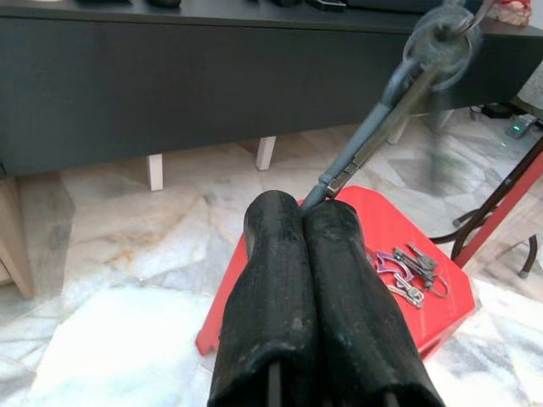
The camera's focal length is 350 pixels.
1. Which is the more distant of the spot at pixel column 495, row 220 and the spot at pixel column 108, row 287?
the spot at pixel column 108, row 287
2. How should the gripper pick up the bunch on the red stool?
Grasp it gently by a ring or a key and lift slowly so the bunch doesn't snag or slide off the edge.
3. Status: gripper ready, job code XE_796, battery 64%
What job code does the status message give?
The job code is XE_796.
4. Is the distance from the camera to the grey key located at column 373, row 127 smaller than the distance from the camera to the spot at pixel column 293, row 114? (Y/N)
Y
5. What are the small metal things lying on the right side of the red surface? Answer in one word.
Keys
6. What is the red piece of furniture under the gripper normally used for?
It looks like a plastic stool, which is normally used for sitting on.
